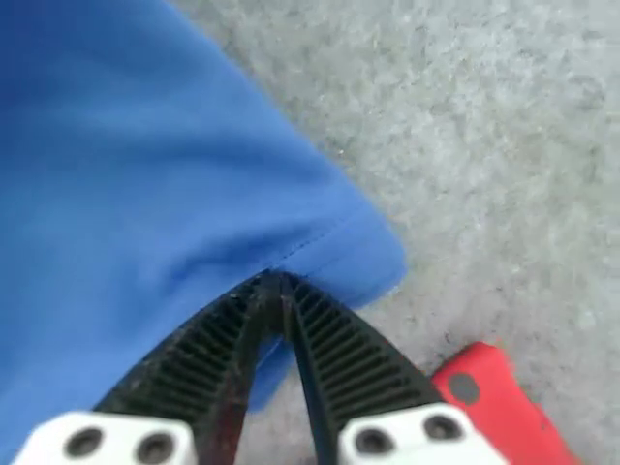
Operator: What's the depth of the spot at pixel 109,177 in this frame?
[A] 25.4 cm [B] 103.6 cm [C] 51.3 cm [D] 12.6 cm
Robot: [D] 12.6 cm
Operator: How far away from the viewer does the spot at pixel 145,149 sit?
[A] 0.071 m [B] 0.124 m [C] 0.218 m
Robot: [B] 0.124 m
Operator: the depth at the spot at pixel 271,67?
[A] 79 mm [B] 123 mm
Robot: [B] 123 mm
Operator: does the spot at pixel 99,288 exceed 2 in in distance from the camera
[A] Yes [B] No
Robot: [A] Yes
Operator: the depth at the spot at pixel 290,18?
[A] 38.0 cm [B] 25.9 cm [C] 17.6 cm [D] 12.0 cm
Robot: [D] 12.0 cm
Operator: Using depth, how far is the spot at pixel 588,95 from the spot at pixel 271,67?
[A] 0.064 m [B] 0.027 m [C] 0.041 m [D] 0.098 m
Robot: [D] 0.098 m
